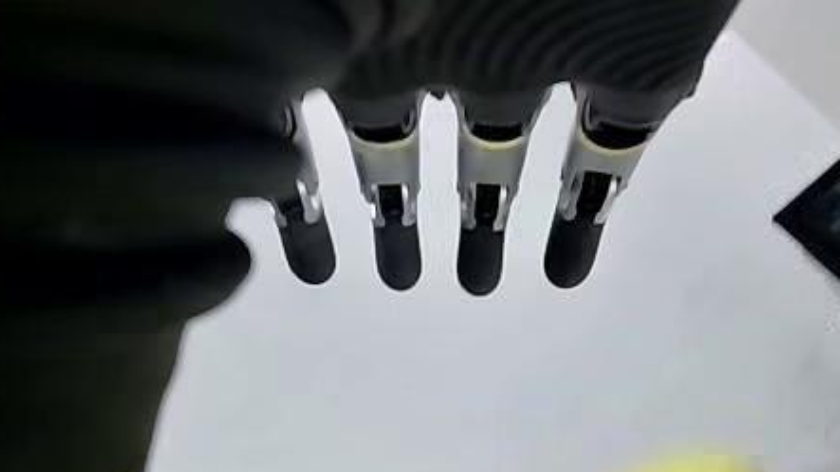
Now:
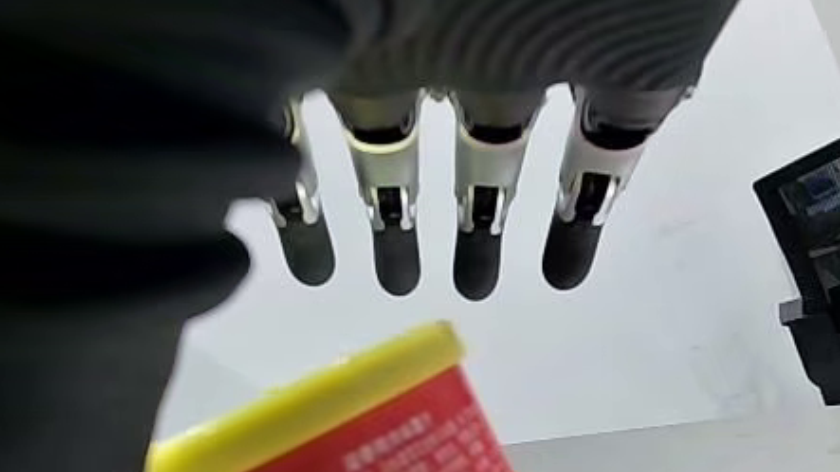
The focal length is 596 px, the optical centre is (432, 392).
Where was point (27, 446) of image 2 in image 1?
on the gripper
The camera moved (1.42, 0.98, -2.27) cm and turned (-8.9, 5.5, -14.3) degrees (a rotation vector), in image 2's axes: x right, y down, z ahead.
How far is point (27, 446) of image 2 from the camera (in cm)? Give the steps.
Match in image 1: it moves with the camera, so can't triangulate
Estimated depth ≈ 5.5 cm
